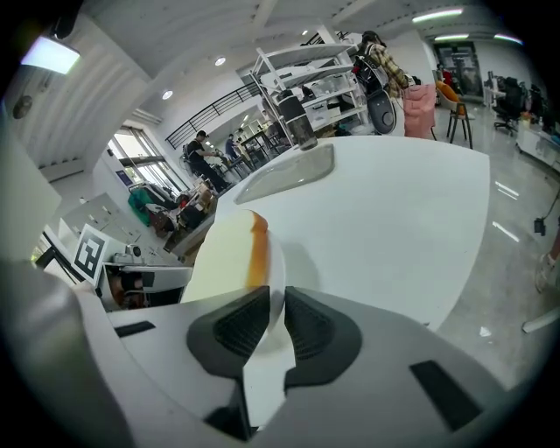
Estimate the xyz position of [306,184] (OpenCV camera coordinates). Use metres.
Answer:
(0.068, -0.092, 0.312)

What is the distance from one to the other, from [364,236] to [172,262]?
2.61 metres

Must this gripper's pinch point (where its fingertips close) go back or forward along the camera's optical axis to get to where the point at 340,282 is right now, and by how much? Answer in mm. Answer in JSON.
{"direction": "forward", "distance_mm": 20}

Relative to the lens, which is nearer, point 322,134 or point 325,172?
point 325,172

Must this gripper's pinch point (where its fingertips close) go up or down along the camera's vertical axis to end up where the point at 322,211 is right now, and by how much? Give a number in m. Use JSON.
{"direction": "up", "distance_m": 0.071}

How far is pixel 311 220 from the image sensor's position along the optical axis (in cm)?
21.9

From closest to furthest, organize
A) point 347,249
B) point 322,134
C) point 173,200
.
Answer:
point 347,249, point 322,134, point 173,200

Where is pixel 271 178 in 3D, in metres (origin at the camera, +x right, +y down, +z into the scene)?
(-0.025, -0.151, 0.450)

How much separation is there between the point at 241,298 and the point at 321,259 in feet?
0.36

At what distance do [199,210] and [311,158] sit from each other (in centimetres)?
263.4

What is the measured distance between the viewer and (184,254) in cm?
217.0

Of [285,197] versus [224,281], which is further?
[285,197]

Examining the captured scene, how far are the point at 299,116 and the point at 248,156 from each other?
3007 mm

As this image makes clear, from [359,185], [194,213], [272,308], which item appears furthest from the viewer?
[194,213]

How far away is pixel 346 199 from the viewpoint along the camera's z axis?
20.8cm

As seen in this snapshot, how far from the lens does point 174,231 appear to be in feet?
8.11

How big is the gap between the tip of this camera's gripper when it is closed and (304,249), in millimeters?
88

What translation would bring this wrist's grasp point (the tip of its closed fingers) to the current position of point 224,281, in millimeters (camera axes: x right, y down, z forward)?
(-44, 3, 7)

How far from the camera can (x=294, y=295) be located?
89 mm

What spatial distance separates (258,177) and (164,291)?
524mm

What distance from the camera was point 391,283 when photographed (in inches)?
3.87

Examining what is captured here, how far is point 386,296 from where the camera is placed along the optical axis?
0.09 m

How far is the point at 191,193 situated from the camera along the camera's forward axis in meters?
2.73

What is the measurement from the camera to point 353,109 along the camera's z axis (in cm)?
180.9

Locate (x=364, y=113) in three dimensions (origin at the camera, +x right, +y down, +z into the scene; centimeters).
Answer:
(189.5, -240.9, 212.8)

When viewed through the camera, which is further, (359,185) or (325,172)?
(325,172)

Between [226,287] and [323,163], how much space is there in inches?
14.46
